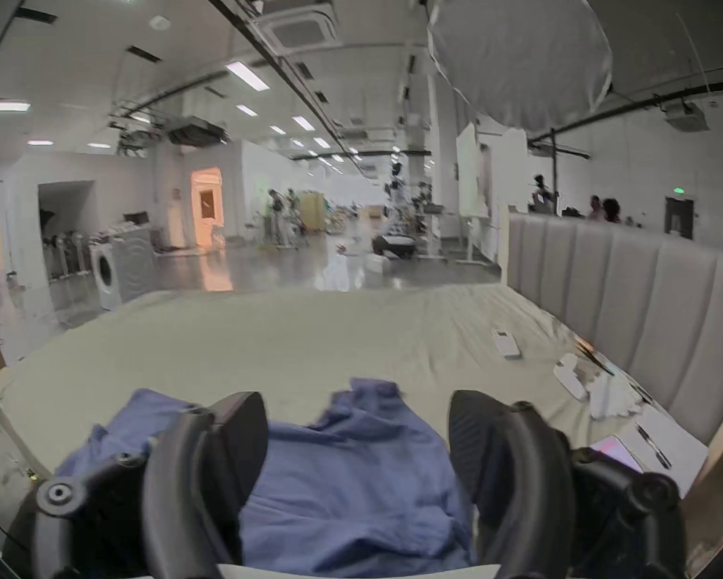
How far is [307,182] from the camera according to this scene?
688.9cm

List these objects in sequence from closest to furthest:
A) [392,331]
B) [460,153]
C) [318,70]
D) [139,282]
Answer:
[392,331], [139,282], [460,153], [318,70]

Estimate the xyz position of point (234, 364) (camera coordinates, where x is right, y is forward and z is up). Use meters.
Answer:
(-0.331, 0.636, -0.200)

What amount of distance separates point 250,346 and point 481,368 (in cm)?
63.0

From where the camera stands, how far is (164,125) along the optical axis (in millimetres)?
4823

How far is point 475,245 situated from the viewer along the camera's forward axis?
4.458 m

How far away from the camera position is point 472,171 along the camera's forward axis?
3630mm

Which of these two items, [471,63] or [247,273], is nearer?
[471,63]

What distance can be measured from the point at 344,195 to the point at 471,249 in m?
4.278

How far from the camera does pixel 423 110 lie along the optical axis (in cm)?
595.6

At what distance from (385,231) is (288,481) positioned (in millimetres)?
4114

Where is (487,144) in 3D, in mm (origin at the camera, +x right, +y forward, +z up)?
(1948, 3438, 2213)

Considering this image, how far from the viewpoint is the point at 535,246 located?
89.2cm

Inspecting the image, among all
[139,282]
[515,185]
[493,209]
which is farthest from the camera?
[493,209]

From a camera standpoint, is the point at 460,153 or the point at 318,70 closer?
the point at 460,153

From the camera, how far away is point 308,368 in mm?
634

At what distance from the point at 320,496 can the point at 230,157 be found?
7776 millimetres

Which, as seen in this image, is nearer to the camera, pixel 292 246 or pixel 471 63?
pixel 471 63

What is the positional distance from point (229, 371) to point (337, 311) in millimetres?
463

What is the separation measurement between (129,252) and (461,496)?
123.85 inches

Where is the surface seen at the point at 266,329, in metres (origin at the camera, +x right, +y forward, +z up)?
(-0.308, 0.836, -0.133)

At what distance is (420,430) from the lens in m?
0.415

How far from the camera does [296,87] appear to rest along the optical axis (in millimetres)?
4767
